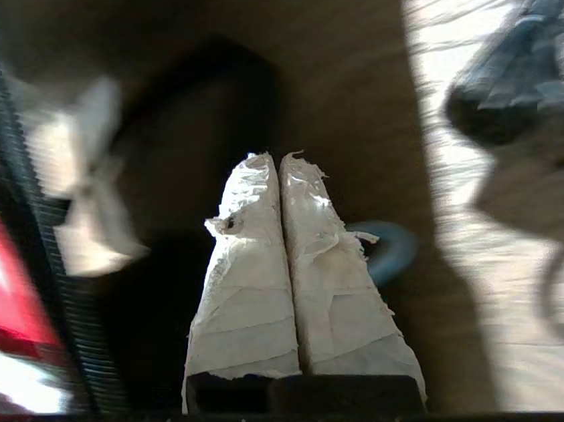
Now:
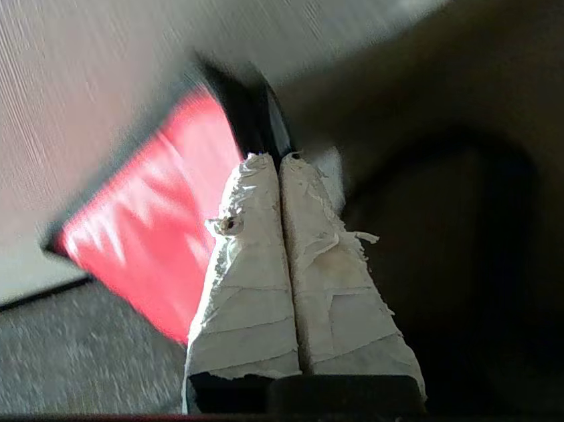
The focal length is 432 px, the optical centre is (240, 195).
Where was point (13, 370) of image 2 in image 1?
out of view
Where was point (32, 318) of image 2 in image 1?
out of view
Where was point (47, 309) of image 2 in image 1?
out of view
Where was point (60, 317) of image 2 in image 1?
out of view
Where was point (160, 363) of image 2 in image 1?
out of view
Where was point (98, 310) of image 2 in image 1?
out of view
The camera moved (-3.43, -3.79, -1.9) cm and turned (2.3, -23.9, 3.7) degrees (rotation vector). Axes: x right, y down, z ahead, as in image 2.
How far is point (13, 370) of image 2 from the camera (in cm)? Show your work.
Same point in image 1: out of view, so can't triangulate
Estimated depth ≈ 68.7 cm
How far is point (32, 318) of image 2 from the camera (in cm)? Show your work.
Same point in image 1: out of view, so can't triangulate
Estimated depth ≈ 72.3 cm
